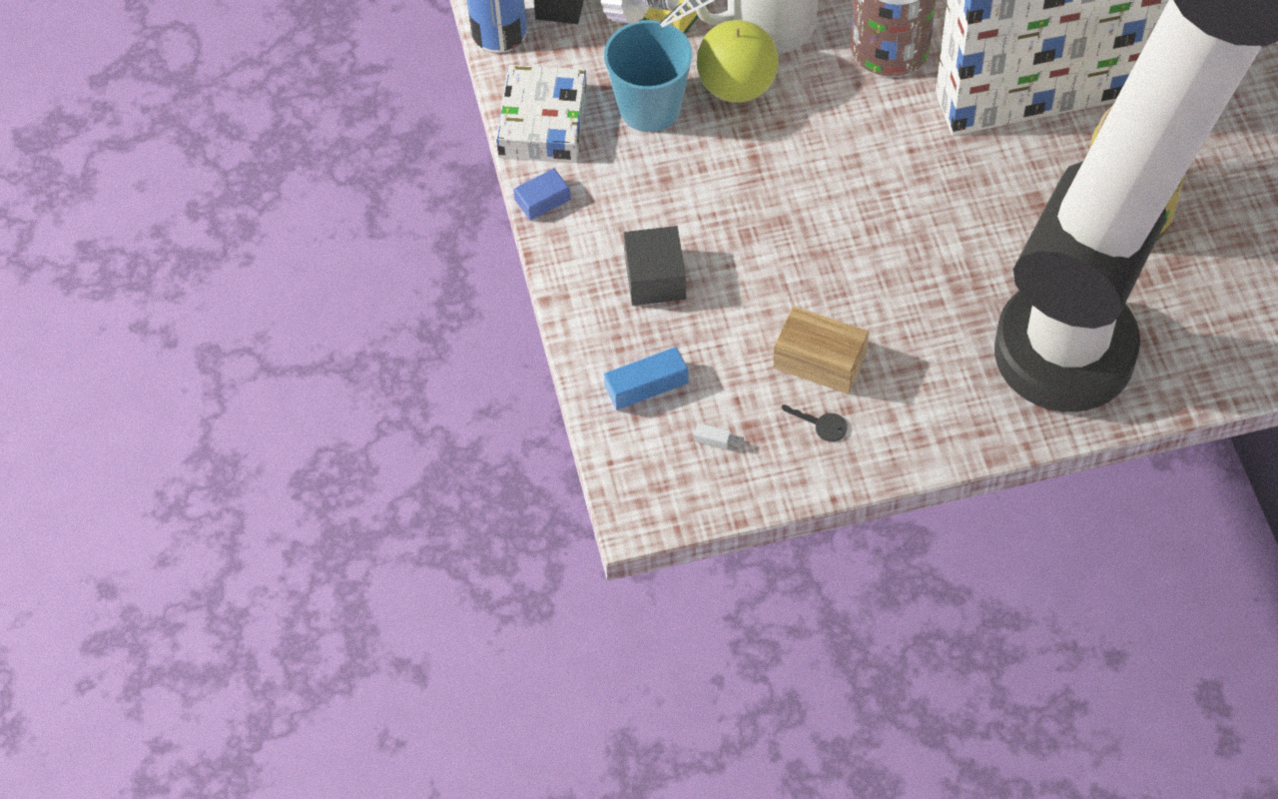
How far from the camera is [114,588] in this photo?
9.408 ft

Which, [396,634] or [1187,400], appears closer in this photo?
[1187,400]

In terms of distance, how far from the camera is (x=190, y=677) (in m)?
2.804

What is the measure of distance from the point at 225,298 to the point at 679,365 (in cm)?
120.8

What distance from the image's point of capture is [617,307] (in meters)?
2.085

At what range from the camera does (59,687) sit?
110.28 inches

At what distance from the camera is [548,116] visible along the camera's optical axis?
7.089 ft

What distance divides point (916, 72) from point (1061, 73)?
0.146 m

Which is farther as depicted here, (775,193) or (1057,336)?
(775,193)

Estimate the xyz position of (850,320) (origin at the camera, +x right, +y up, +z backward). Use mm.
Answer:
(183, 69, -2072)

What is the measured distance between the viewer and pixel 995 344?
2036mm

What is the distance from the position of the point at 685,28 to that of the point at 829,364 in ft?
1.342

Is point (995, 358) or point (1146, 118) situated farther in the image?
point (995, 358)

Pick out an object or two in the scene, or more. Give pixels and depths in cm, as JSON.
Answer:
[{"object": "cup", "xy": [648, 73], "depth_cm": 219.8}, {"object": "plug", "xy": [717, 436], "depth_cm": 199.9}]

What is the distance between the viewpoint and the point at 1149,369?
203.8cm

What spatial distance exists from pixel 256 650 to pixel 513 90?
0.928 metres

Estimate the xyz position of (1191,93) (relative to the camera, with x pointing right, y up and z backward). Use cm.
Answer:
(38.4, 21.3, -166.1)

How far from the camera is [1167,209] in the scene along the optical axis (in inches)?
81.24
